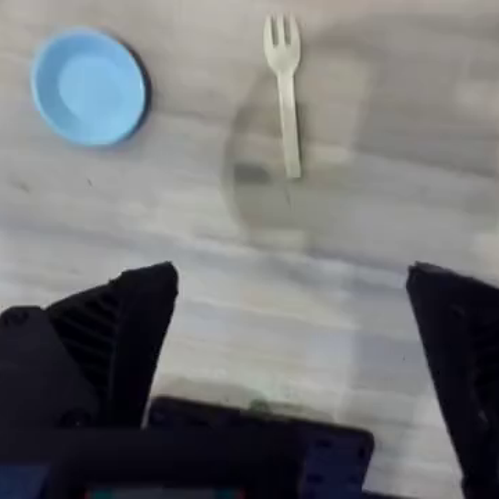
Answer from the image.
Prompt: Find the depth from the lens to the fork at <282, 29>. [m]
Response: approximately 0.344 meters

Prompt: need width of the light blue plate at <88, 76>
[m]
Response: approximately 0.079 meters

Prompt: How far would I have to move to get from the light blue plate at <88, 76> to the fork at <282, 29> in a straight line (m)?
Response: approximately 0.139 meters

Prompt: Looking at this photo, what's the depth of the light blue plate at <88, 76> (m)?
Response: approximately 0.354 meters

